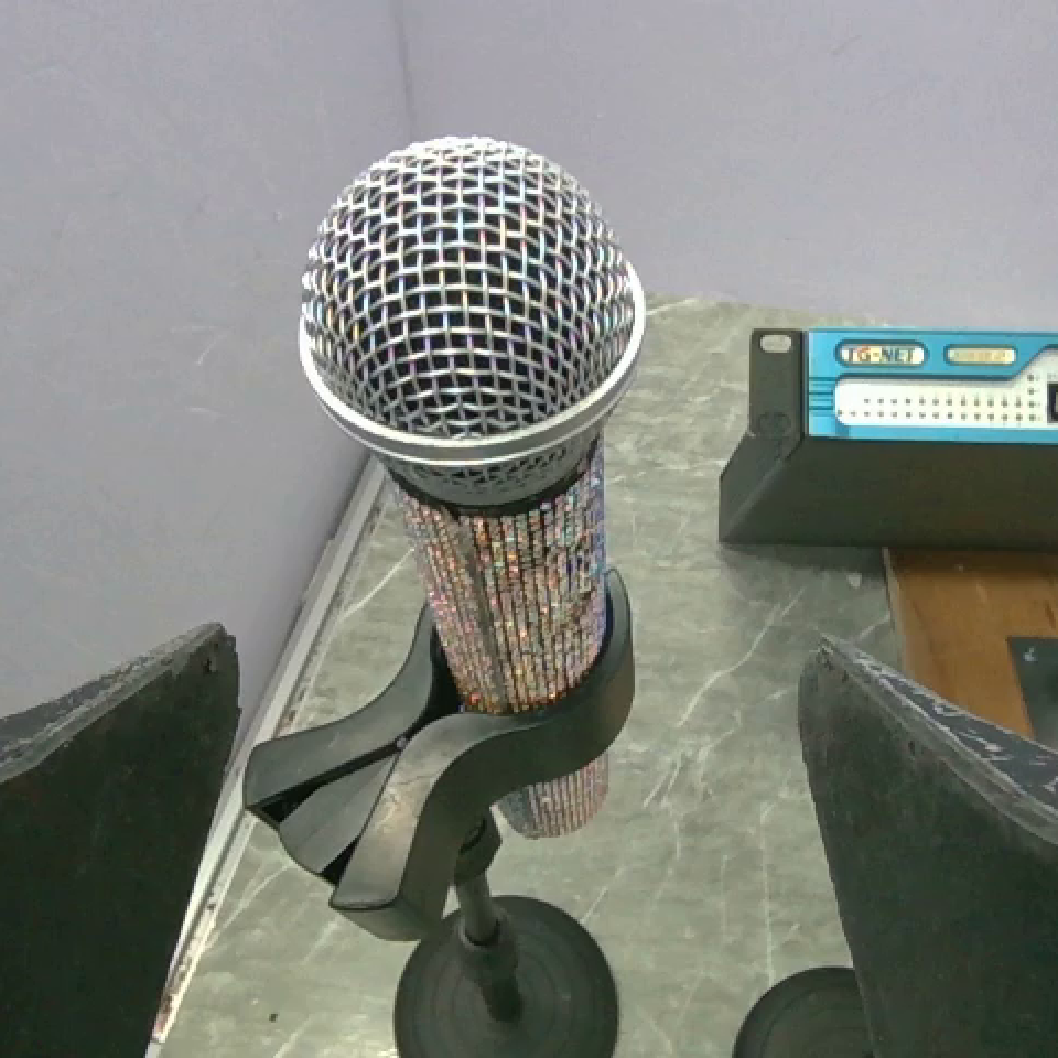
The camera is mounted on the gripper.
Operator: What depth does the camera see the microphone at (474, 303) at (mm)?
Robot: about 127 millimetres
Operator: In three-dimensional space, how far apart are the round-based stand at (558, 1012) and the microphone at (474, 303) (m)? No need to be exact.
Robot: about 0.42 metres
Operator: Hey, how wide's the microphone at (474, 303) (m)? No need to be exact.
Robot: about 0.04 metres
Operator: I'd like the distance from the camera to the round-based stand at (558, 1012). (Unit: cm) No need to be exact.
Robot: about 46 centimetres
